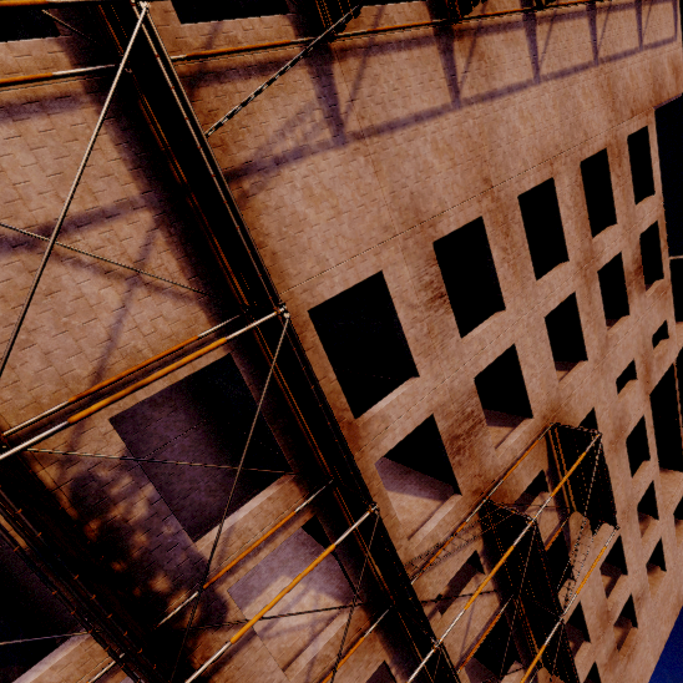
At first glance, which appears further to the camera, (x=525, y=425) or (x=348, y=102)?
(x=525, y=425)

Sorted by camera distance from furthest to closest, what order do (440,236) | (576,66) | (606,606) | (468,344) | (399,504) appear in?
(606,606), (576,66), (399,504), (468,344), (440,236)

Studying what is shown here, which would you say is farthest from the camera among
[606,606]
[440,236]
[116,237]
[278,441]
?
[606,606]

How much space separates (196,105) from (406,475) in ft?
39.0

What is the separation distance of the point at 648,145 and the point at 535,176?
9.10m

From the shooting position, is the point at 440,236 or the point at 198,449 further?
the point at 198,449

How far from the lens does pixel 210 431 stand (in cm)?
1516

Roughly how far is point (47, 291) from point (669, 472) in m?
30.8

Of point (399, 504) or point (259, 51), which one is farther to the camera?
point (399, 504)

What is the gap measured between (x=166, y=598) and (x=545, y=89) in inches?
652

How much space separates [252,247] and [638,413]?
785 inches

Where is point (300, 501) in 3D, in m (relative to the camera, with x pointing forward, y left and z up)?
(8.30, 0.85, -3.42)

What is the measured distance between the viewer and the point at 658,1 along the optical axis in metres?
16.9

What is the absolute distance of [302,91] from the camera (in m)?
8.07

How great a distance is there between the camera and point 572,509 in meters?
14.4

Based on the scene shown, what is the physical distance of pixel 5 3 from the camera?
4.28 m

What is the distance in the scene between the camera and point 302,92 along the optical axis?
8.07 metres

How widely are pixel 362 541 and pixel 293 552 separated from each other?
4.46 meters

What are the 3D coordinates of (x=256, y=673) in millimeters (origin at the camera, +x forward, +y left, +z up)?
(7833, 1741, -6810)

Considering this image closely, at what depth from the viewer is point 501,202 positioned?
38.3ft

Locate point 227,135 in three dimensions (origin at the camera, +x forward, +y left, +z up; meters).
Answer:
(7.29, 2.00, 3.60)

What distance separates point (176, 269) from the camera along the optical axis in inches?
270

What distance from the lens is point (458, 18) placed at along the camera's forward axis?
32.8 feet
